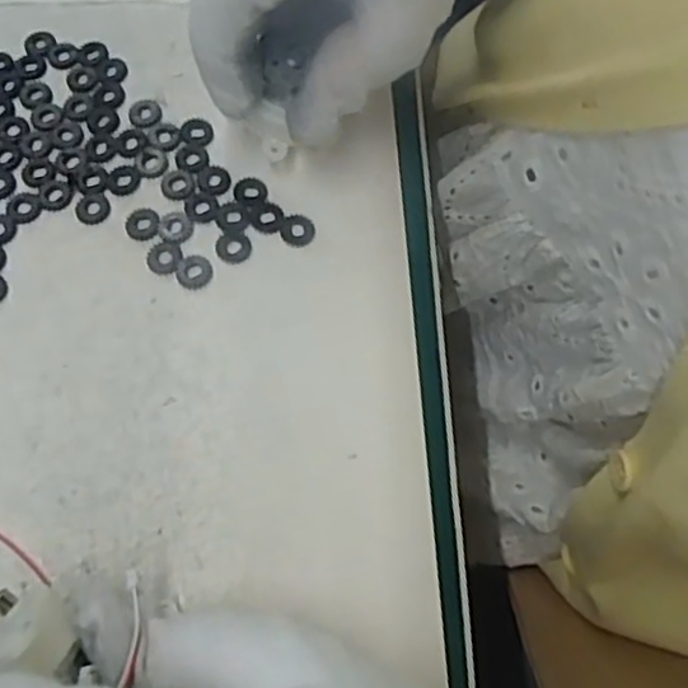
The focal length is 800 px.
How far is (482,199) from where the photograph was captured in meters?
0.273

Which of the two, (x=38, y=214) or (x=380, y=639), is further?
(x=38, y=214)

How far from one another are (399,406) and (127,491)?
3.06 inches

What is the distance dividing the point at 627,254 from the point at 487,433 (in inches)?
5.32

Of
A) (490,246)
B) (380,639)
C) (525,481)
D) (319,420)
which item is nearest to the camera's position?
(380,639)

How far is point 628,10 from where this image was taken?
19.6cm

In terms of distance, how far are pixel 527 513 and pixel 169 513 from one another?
0.516 feet

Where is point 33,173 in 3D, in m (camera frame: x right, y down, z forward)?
(-0.100, -0.055, 0.246)

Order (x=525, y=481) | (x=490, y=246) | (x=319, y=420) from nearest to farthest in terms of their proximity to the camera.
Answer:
(x=319, y=420) < (x=490, y=246) < (x=525, y=481)

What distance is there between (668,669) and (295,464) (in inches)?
7.48

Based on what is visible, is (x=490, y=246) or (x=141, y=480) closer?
(x=141, y=480)

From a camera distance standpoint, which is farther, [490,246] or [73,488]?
[490,246]

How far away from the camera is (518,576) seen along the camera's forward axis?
1.172 feet

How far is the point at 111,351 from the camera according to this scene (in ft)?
0.756

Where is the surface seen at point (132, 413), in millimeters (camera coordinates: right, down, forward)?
(-59, 19, 224)

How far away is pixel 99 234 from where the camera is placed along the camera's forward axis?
24.1 centimetres

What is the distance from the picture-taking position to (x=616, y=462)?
10.50 inches

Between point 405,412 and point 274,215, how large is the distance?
7.2cm

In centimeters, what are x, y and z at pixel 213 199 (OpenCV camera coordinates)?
(-4.1, -4.6, 24.5)

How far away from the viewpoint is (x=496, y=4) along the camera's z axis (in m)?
0.263

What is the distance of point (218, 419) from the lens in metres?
0.224

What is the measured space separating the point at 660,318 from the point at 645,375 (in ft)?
0.077

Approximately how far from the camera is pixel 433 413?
232 mm
